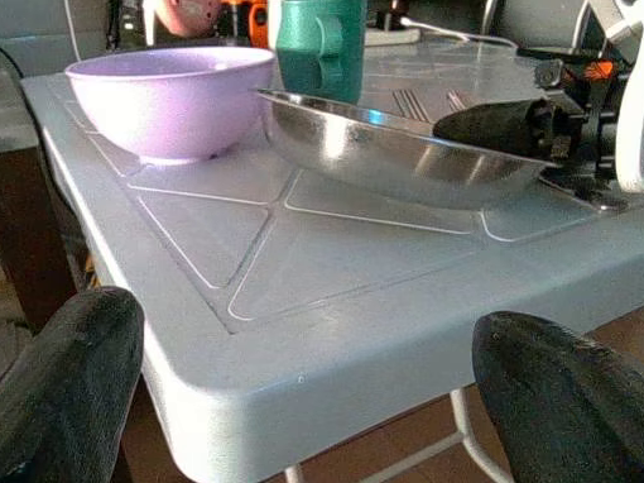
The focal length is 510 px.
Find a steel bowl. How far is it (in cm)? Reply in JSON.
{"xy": [387, 154], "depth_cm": 21.6}
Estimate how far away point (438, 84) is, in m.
0.559
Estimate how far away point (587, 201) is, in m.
0.270
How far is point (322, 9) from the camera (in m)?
0.377
